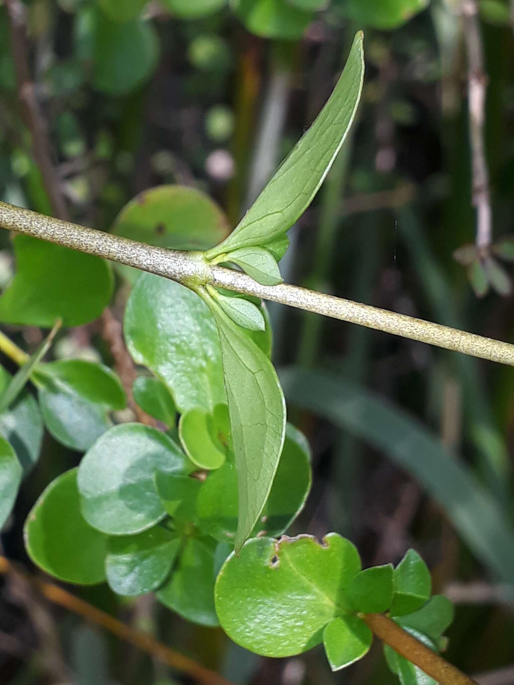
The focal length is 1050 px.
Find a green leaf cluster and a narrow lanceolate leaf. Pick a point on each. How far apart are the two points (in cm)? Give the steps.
Green leaf cluster: at (324, 601), depth ≈ 22.1 cm
Narrow lanceolate leaf: at (251, 418), depth ≈ 19.8 cm
Gap across the image ≈ 4.3 cm
Depth gap = 22.1 - 19.8 = 2.3 cm
Straight-line distance = √(gap across the image² + depth gap²) = √(4.3² + 2.3²) = 4.9 cm
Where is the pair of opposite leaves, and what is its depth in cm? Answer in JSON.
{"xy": [250, 253], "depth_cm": 21.0}
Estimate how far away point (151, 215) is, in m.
0.32
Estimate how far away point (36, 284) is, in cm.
26.2
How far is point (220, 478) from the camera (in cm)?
22.7
